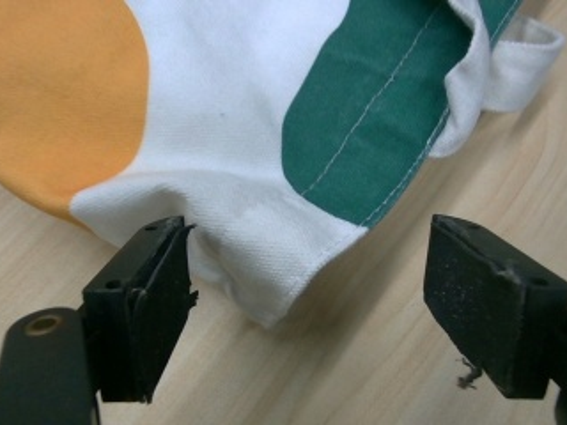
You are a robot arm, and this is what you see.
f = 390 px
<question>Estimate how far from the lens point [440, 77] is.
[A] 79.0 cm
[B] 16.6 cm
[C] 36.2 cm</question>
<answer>B</answer>
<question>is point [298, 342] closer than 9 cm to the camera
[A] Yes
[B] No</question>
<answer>B</answer>
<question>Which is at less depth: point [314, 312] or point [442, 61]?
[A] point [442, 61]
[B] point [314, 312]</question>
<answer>B</answer>
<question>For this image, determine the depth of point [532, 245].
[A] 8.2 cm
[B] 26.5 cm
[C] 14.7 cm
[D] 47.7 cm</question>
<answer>C</answer>
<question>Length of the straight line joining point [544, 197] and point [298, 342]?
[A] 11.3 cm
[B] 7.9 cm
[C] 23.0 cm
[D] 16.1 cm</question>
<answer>A</answer>
